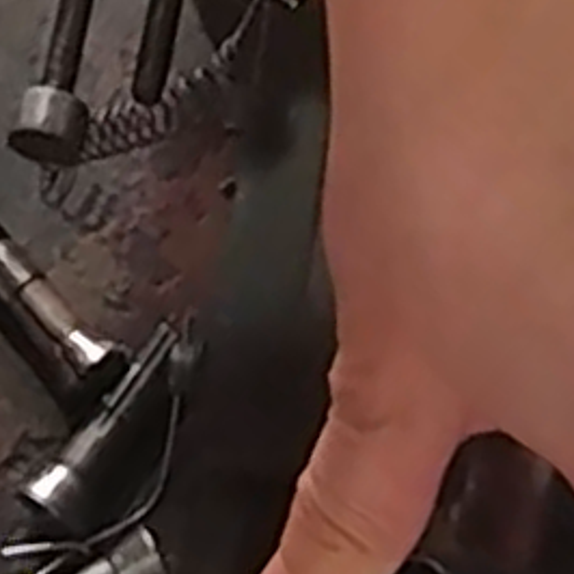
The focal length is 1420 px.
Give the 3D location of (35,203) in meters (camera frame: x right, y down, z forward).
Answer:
(-0.090, -0.030, 0.507)

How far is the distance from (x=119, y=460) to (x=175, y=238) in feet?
0.295

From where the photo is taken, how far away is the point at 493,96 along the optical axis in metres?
0.156

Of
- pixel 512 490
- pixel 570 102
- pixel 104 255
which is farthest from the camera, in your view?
pixel 104 255

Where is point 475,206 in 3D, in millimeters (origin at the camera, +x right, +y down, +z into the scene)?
(21, -9, 164)

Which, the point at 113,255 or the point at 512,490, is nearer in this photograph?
the point at 512,490

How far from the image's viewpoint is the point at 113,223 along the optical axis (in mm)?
506

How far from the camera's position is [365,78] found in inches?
6.44

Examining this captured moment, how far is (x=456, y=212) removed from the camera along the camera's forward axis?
165mm

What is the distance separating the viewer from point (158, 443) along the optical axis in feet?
1.518

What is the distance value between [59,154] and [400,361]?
0.511 ft

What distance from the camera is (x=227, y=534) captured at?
473mm

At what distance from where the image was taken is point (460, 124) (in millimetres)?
159

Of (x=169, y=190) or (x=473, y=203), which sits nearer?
(x=473, y=203)

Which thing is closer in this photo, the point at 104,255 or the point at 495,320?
the point at 495,320

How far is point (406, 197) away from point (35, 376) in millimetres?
338

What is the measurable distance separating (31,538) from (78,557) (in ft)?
0.055

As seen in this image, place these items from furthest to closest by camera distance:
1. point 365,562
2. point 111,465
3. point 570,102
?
point 111,465 > point 365,562 > point 570,102

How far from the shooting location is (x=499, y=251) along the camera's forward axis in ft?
0.547

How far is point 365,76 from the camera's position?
163mm

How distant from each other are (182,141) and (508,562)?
31.6 centimetres

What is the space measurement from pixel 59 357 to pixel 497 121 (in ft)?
1.073

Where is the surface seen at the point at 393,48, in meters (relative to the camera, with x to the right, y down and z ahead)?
(0.012, -0.026, 0.158)
